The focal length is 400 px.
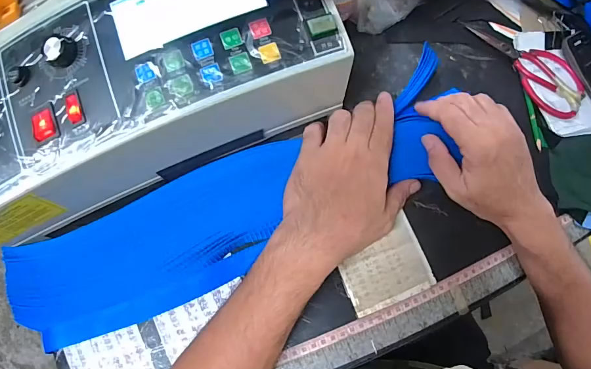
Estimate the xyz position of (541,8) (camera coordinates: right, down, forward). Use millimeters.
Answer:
(333, -249, 439)

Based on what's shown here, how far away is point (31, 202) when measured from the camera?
0.303m

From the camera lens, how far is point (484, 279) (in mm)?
378

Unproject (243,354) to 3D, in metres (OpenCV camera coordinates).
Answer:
(-0.043, 0.135, 0.299)

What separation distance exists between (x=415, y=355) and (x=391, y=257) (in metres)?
0.180

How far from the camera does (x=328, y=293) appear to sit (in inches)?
15.08

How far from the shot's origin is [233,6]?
298 millimetres

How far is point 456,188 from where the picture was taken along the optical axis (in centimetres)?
36.8

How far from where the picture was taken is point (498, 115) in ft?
1.177

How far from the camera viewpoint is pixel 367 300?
0.375 metres

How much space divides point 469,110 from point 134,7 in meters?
0.319

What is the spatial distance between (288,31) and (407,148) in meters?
0.176

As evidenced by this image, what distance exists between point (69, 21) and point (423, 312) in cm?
42.4

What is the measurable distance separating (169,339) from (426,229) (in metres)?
0.286

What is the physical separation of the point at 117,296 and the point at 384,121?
12.36 inches

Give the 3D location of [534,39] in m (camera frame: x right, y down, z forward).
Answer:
(0.318, -0.200, 0.447)

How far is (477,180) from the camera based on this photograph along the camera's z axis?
1.151 ft

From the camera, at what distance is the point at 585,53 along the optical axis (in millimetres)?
419
